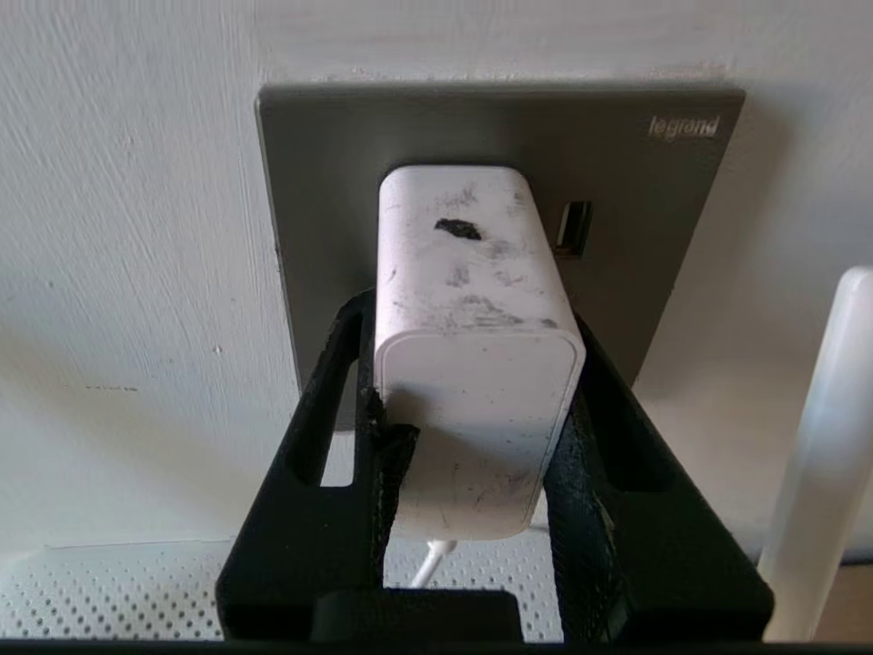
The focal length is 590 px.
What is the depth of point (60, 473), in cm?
17.5
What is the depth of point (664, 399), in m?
0.17
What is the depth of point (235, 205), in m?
0.12
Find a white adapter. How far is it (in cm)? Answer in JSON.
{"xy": [479, 342], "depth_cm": 8.5}
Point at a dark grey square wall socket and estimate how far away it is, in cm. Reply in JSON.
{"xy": [612, 148], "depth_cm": 11.3}
